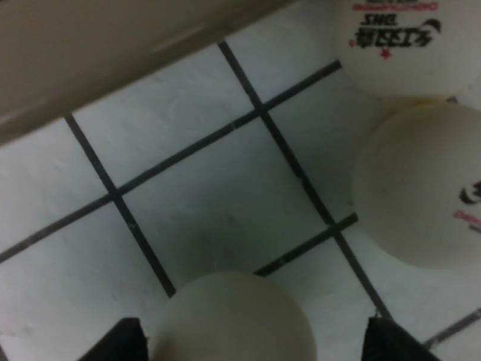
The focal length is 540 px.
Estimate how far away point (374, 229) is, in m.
0.131
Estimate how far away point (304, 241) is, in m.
0.149
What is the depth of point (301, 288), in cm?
14.8
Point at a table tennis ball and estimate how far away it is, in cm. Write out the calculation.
Location: (233, 349)
Opposite edges: (150, 352), (315, 352)
Apparent size = 315 - 150 = 165 px
Real size: about 3.6 cm
Distance from the camera = focal length * real size / apparent size = 540 * 3.6 / 165 = 11.8 cm
